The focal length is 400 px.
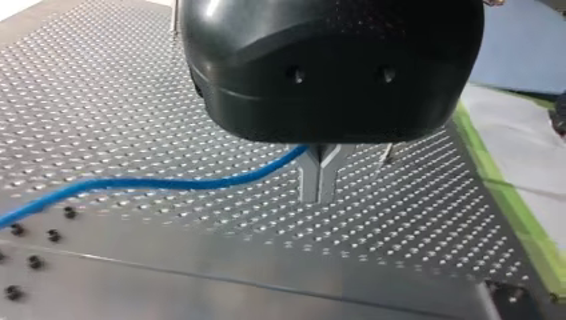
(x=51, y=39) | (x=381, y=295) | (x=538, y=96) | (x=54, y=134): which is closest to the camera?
(x=381, y=295)

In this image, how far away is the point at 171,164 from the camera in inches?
18.33

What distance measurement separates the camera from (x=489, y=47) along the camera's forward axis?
1.112 meters

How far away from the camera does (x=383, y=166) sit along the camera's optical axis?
572 mm

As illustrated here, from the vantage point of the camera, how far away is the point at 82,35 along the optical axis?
0.686 meters

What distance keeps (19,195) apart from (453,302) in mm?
425

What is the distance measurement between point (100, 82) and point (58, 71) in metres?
0.060

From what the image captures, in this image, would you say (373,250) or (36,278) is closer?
(36,278)

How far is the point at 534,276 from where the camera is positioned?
457 millimetres

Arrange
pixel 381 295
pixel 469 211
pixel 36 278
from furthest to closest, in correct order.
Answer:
pixel 469 211 → pixel 381 295 → pixel 36 278

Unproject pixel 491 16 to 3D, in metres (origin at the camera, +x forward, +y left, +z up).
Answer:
(1.222, -0.613, 0.469)

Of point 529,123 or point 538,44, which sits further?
point 538,44

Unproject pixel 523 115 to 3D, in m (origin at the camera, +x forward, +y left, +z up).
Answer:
(0.888, -0.515, 0.125)

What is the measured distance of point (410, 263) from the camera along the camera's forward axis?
1.401ft

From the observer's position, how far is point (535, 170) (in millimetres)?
686

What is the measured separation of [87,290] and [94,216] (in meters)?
0.083

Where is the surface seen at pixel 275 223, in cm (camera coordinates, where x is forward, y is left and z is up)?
(42.9, 1.3, -5.4)

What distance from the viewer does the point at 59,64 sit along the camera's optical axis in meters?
0.591

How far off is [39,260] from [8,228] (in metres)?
0.049

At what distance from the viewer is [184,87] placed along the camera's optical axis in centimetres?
62.4

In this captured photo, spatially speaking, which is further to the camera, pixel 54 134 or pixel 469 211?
pixel 469 211

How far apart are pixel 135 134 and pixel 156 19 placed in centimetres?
43.2

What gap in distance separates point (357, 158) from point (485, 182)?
19.9 centimetres
